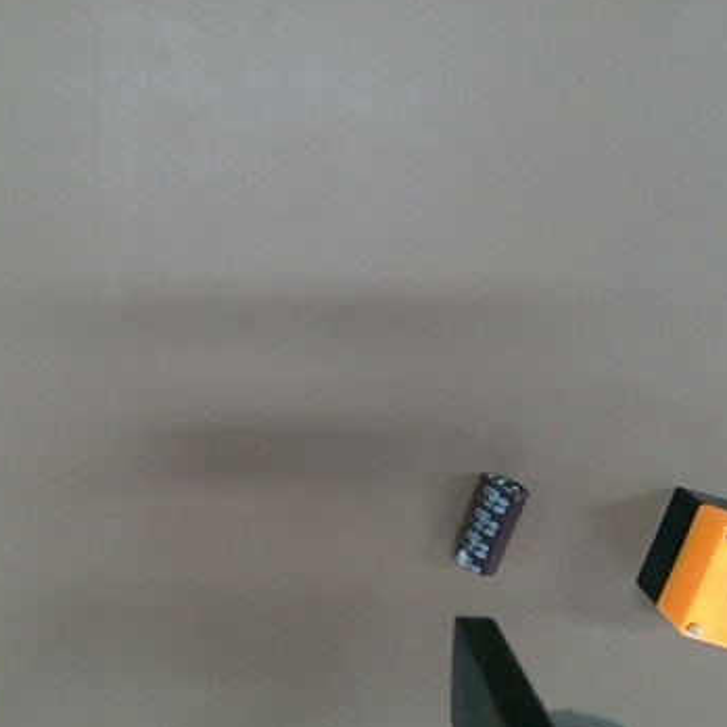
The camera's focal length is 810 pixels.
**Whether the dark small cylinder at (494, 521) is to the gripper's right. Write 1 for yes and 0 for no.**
1

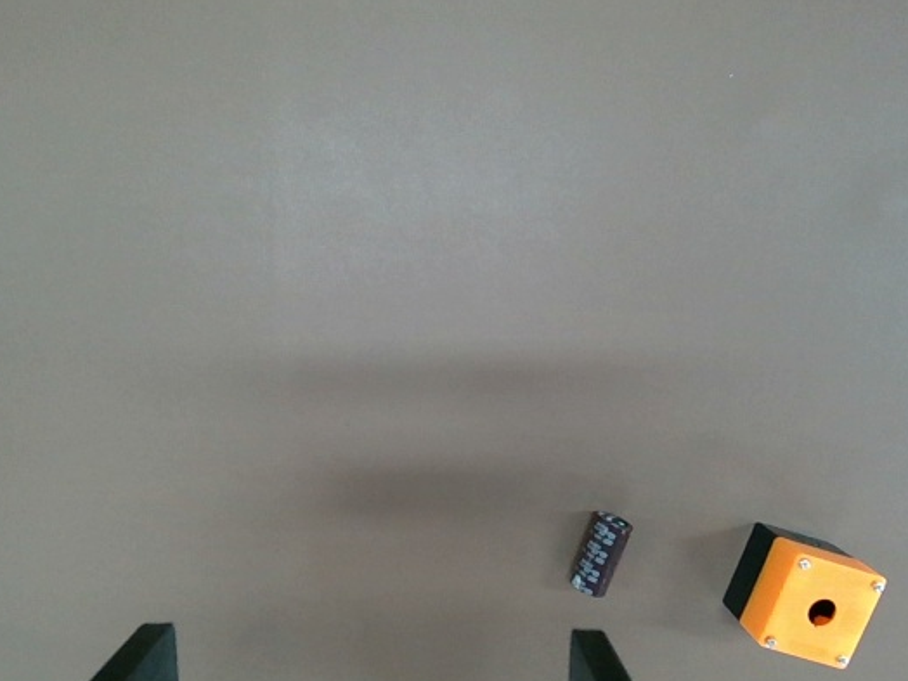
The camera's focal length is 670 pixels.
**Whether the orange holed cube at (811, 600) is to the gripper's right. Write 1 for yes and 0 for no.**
1

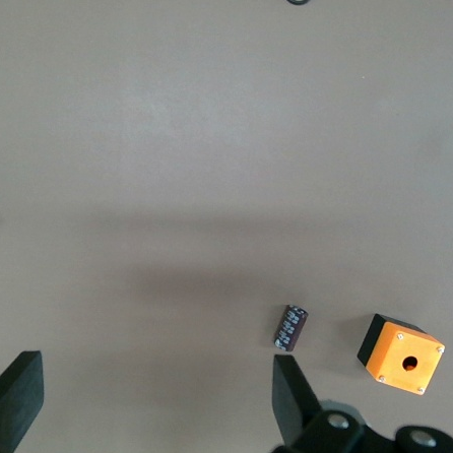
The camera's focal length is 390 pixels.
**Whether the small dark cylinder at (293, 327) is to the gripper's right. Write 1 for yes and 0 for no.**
1

